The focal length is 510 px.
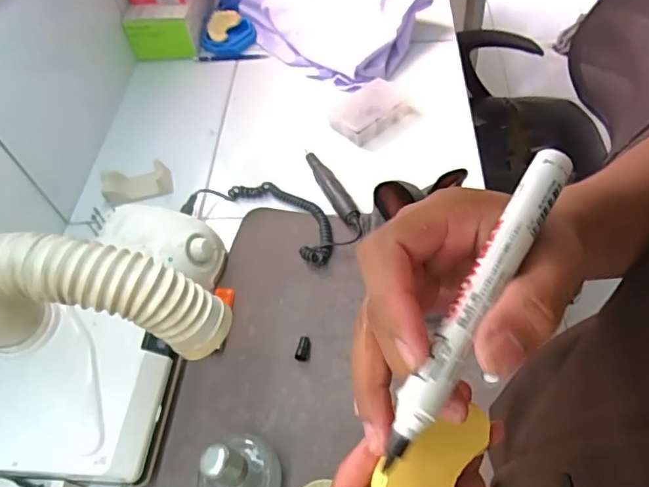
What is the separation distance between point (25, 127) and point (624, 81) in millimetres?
1880

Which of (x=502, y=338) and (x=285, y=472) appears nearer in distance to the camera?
(x=502, y=338)

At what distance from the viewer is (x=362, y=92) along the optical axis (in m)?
0.789

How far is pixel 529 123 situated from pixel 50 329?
3.876 ft

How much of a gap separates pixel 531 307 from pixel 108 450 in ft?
1.458

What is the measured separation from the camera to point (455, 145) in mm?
878

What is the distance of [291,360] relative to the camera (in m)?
0.580

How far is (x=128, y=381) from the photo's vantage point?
20.70 inches

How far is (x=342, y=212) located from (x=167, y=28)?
513mm

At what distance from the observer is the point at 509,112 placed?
4.300 feet

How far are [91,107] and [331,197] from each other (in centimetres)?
62.7

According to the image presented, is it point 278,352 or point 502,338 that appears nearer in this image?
point 502,338

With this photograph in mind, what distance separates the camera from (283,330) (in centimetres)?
60.6

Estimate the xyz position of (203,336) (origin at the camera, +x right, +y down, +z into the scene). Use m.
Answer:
(-0.111, 0.085, 0.473)

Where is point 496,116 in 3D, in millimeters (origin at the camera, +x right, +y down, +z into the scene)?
(457, -336, 1314)

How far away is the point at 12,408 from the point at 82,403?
0.069 meters

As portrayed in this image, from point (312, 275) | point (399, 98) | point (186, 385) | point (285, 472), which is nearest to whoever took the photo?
point (285, 472)

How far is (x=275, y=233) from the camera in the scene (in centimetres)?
68.1

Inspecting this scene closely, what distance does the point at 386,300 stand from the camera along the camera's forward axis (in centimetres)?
18.3

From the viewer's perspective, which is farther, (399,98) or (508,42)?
(508,42)

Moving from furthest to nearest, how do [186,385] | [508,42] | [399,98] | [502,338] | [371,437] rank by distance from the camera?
[508,42], [399,98], [186,385], [371,437], [502,338]

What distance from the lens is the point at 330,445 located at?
532 millimetres

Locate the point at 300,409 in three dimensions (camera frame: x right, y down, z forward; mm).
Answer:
(-25, 178, 550)
